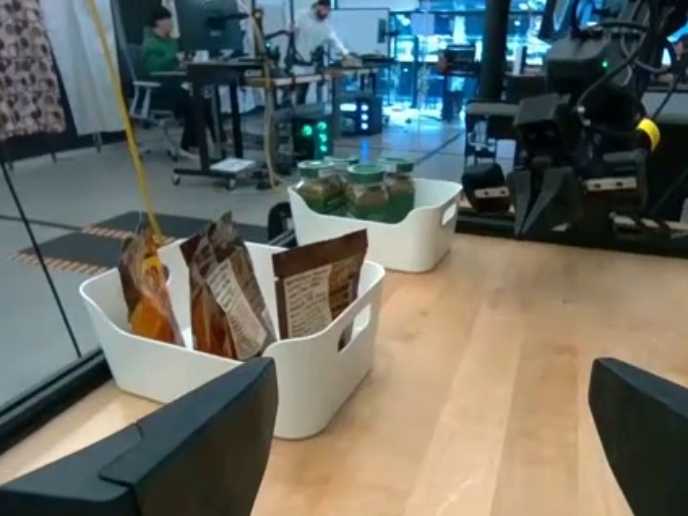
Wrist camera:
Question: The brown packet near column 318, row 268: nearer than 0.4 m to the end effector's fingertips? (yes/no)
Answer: Yes.

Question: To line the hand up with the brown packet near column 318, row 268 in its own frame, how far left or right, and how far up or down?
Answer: 0.053 m left / 0.041 m down.

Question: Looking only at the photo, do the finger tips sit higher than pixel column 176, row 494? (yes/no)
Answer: Yes.

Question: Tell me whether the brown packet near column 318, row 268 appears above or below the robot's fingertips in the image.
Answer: Above.

